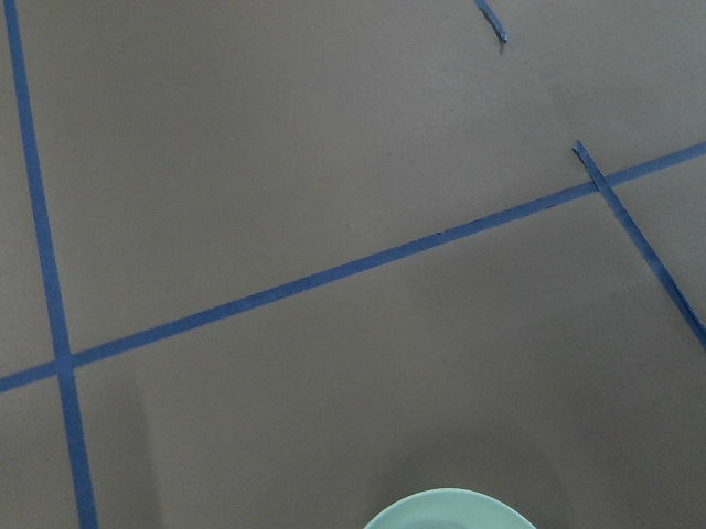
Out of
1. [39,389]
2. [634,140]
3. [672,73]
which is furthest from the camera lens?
[672,73]

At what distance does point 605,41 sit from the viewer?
1.475ft

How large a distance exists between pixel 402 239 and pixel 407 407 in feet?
0.386

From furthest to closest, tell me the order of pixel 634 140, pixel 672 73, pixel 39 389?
pixel 672 73
pixel 634 140
pixel 39 389

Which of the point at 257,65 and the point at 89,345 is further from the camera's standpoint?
the point at 257,65

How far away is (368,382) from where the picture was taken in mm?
327

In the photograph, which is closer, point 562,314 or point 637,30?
point 562,314

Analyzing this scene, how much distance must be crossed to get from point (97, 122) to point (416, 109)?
0.253 metres

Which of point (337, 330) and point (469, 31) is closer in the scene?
point (337, 330)

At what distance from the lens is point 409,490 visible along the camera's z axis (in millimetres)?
303

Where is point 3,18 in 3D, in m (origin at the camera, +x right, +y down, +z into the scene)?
(-0.306, -0.218, 0.445)

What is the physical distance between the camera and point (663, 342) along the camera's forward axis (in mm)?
343

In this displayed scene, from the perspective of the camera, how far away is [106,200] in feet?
1.232

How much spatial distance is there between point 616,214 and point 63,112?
435 mm

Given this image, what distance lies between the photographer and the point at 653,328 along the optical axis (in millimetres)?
347

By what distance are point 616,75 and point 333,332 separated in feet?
1.075

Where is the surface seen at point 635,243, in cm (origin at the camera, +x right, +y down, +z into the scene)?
(20.6, -1.7, 37.2)

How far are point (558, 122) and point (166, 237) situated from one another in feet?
1.043

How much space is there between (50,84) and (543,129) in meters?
0.402

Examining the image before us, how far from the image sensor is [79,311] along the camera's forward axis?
13.44 inches

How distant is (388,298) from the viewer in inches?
13.82

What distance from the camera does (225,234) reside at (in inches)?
14.45

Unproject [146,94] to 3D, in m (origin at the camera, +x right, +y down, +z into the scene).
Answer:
(-0.168, -0.140, 0.415)
